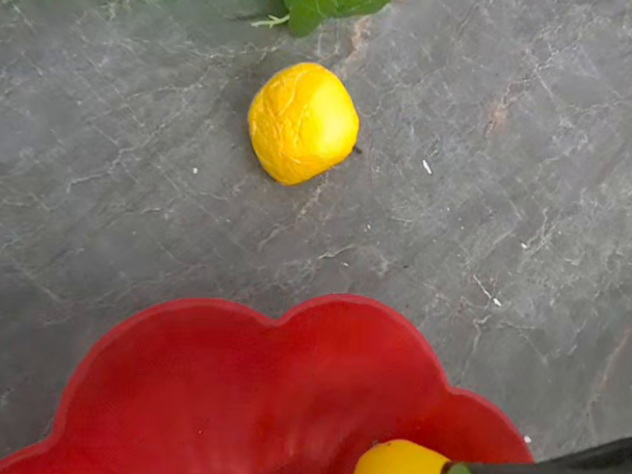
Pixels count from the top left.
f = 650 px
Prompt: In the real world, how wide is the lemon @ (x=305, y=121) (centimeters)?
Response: 5.3 cm

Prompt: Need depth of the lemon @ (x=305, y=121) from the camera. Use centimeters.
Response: 30.9 cm

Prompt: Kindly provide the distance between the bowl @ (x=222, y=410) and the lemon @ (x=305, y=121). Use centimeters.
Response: 13.0 cm

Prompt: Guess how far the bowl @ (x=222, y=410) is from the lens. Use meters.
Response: 0.272 m

